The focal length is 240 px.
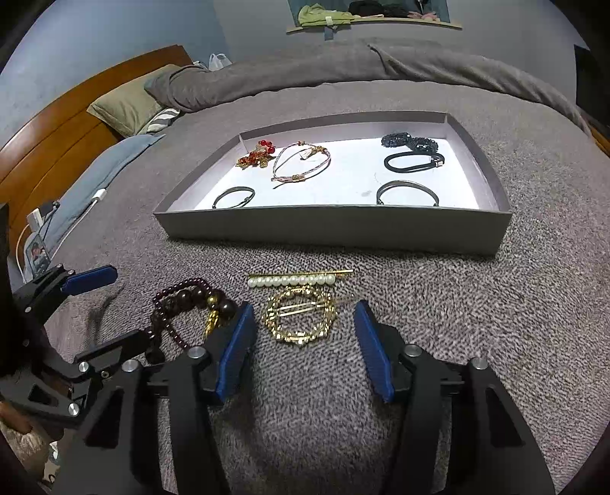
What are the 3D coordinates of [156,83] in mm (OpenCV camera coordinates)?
(-753, -854, 801)

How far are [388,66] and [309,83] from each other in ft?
0.854

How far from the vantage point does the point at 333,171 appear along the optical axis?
0.225 m

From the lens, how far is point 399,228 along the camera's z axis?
4.92 inches

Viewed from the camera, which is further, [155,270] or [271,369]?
[155,270]

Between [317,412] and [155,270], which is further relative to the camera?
[155,270]

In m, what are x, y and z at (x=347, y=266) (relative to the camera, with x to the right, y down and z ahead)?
(0.028, 0.011, 0.142)

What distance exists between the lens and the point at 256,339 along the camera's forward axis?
0.120 m

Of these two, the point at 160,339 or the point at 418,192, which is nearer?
the point at 160,339

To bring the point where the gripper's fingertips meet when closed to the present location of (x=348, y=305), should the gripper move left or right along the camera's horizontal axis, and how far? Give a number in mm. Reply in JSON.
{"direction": "right", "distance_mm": 24}

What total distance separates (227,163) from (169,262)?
0.556 feet

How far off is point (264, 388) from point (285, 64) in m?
0.915

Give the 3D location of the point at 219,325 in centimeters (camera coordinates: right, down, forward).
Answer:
(-4.7, 4.3, 12.1)

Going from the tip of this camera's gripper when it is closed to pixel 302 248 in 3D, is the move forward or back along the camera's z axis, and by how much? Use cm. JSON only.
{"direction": "forward", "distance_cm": 3.1}

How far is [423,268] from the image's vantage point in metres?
0.125

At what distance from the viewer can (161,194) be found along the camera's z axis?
32.6cm

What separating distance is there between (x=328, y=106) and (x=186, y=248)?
0.394 meters

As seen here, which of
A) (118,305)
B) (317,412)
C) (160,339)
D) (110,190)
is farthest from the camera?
(110,190)

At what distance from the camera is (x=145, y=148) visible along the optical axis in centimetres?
66.8

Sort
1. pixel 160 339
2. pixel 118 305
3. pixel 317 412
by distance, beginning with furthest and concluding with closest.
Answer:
pixel 118 305 > pixel 160 339 > pixel 317 412

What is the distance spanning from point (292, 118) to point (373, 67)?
39.1cm

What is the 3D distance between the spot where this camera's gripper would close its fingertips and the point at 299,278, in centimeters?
2.3

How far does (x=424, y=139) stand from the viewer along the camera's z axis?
216 millimetres

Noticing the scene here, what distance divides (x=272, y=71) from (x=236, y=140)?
0.588 metres

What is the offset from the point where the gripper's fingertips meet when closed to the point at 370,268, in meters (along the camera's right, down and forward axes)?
(0.040, -0.025, 0.008)

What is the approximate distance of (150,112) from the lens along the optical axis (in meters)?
0.848

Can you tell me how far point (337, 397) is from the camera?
0.094 meters
